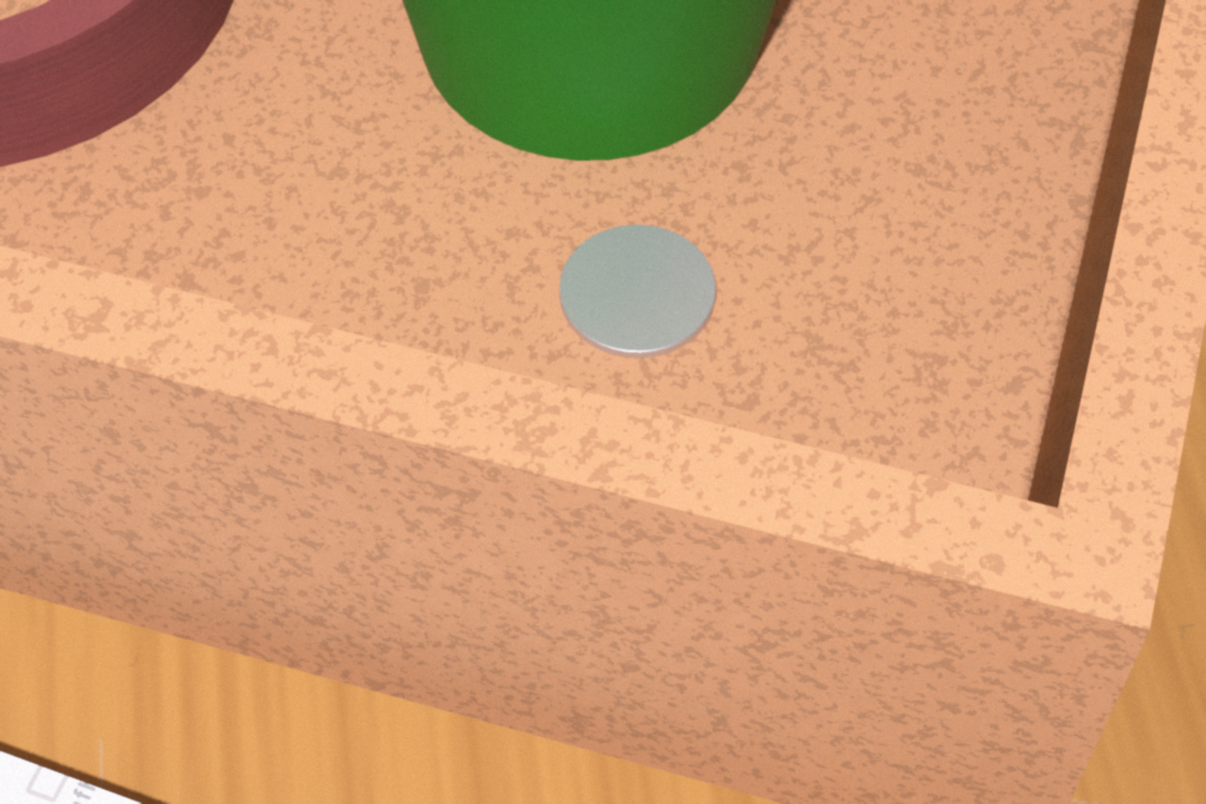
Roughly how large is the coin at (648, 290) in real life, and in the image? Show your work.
Physical size ≈ 2.5 cm
Opposite edges: (559, 290), (715, 290)
Apparent size = 715 - 559 = 156 px
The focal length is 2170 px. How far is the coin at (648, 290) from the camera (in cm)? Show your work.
Distance from the camera = focal length × physical size / apparent size = 2170 × 2.5 / 156 = 34.8 cm
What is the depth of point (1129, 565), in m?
0.241
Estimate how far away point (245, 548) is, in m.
0.288
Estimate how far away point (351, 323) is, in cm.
34.7
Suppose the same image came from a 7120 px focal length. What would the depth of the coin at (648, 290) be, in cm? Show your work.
Distance from the camera = focal length × physical size / apparent size = 7120 × 2.5 / 156 = 114.1 cm
